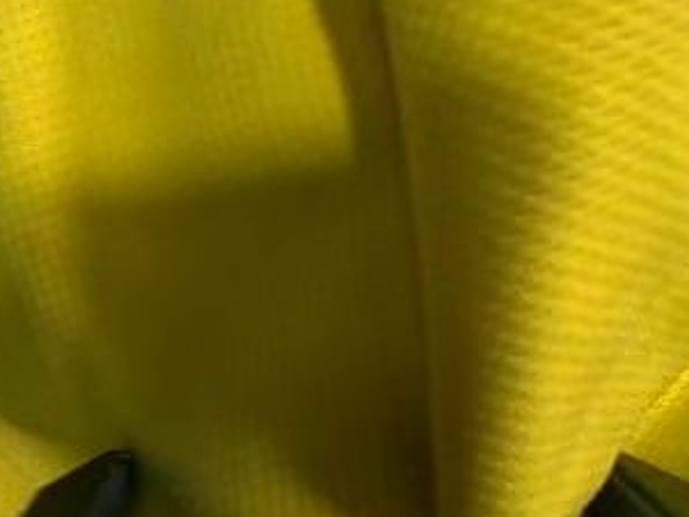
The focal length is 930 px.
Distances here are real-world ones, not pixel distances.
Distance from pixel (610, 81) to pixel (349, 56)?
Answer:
Best guess: 2.4 cm.
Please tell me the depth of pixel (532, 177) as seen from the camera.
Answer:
I'd say 6.9 cm.
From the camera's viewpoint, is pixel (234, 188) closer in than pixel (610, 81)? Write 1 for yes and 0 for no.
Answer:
0
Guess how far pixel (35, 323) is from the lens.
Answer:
Roughly 9.9 cm from the viewpoint.
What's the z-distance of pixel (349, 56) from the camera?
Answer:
It's 8.4 cm away.
